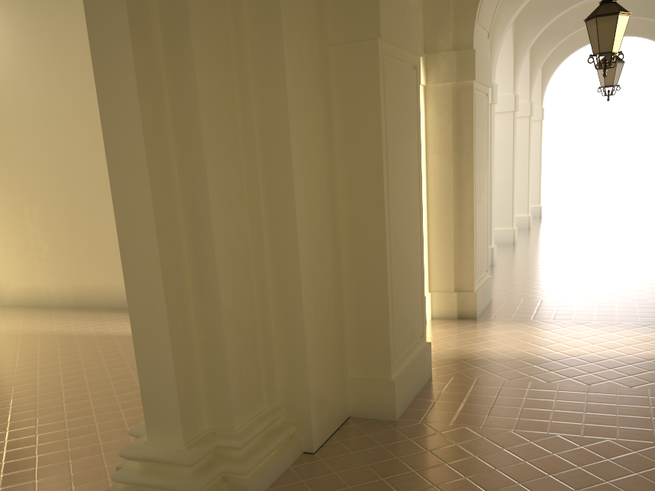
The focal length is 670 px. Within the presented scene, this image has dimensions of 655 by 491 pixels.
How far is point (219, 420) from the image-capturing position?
5304 mm

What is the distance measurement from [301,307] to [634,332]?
5.79 meters

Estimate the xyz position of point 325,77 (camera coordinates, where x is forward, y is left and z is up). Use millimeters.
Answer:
(6270, 20, 1476)

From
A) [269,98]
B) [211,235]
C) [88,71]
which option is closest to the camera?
[211,235]

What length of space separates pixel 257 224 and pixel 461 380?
3.43 metres

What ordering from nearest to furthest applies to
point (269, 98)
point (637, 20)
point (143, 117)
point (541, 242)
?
1. point (143, 117)
2. point (269, 98)
3. point (541, 242)
4. point (637, 20)

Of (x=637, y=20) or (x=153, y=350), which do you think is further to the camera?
(x=637, y=20)

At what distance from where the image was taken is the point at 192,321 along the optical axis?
5.23m

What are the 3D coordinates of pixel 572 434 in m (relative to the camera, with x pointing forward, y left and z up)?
(5.99, -2.25, -1.73)

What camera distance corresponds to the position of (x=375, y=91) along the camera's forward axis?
20.6ft

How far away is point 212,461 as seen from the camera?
517cm

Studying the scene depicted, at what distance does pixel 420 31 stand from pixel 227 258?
11.8ft

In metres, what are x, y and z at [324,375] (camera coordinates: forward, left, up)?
(6.15, 0.02, -1.21)

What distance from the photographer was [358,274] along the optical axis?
6573mm

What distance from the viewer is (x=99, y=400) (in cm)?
777

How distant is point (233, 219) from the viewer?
211 inches

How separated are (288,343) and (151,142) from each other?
6.76 feet

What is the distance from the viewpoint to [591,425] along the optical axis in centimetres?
616

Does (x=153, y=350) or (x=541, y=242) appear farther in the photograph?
(x=541, y=242)

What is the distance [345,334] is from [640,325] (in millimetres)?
5276

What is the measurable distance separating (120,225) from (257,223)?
1.16 meters

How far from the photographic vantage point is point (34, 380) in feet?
28.7

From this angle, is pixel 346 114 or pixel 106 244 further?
pixel 106 244
